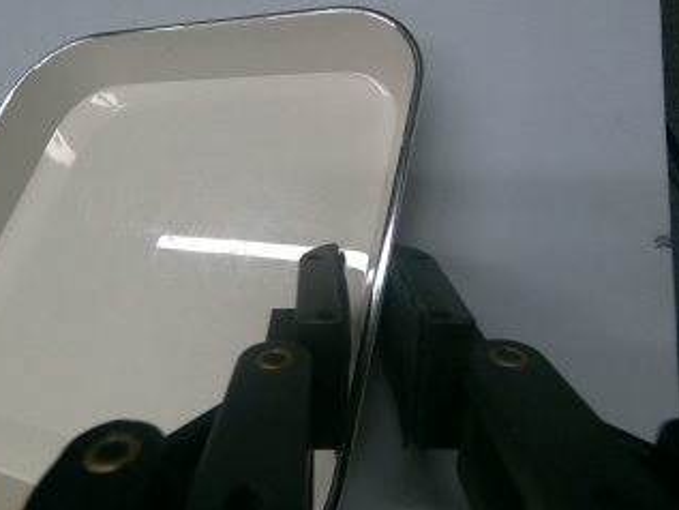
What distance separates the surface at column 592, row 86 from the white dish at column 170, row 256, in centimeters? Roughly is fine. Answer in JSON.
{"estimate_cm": 12}

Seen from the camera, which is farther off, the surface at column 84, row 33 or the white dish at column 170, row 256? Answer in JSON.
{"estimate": "surface at column 84, row 33"}

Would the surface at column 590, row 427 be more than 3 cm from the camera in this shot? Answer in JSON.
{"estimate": true}

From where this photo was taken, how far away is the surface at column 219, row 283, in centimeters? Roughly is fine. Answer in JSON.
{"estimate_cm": 12}

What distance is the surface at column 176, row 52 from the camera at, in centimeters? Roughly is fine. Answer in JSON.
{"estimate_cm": 16}

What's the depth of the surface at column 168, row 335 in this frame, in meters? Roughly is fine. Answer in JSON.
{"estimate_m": 0.13}

